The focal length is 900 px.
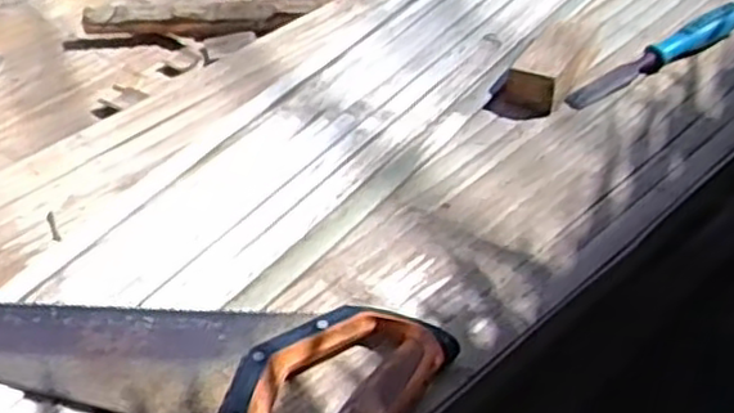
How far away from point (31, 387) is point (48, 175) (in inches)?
10.26

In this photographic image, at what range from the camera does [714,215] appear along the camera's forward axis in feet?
5.578

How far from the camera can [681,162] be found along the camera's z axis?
818mm

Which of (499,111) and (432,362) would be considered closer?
(432,362)

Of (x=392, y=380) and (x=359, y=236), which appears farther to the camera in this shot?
(x=359, y=236)

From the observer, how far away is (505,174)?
0.825m

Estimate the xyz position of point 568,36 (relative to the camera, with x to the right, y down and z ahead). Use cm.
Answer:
(20.2, -17.0, 90.2)

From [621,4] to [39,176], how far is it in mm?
652

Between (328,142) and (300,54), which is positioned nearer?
(328,142)

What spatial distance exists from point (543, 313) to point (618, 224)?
0.119 m

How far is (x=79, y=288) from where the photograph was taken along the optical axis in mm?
737

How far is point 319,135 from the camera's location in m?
0.865

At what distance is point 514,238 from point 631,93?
239 millimetres

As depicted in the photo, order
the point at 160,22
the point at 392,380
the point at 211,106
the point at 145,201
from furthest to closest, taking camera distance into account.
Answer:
1. the point at 160,22
2. the point at 211,106
3. the point at 145,201
4. the point at 392,380

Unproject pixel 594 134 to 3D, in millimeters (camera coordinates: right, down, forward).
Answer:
(215, -68, 855)

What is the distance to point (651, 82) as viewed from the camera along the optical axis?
908 millimetres

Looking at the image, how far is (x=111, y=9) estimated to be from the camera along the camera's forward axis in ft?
5.829

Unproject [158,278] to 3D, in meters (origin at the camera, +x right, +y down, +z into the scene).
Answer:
(-0.171, 0.059, 0.738)

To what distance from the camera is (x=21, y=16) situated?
190.4cm

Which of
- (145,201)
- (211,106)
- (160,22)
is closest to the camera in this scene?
(145,201)

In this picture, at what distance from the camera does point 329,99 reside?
2.965 feet

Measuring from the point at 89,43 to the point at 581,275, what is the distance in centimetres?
134.6

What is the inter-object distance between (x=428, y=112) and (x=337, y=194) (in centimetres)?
14.5
